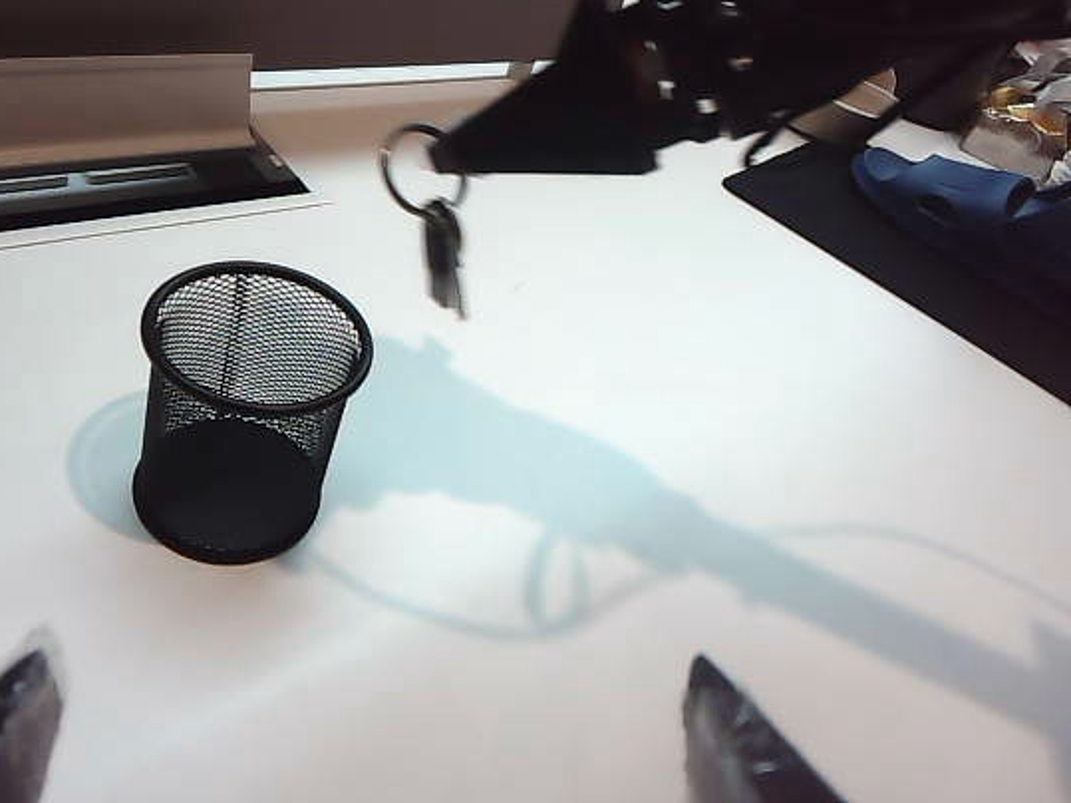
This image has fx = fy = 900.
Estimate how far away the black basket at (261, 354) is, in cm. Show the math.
Actual span ≈ 12.8 cm
Edges: (245, 560), (260, 263)
Span in the image = √((260 − 245)² + (560 − 263)²) = 297 px
Distance = focal length × actual span / span in the image = 900 × 12.8 / 297 = 38.8 cm
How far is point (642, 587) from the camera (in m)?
0.437
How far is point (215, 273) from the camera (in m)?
0.381
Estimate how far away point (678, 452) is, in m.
0.523
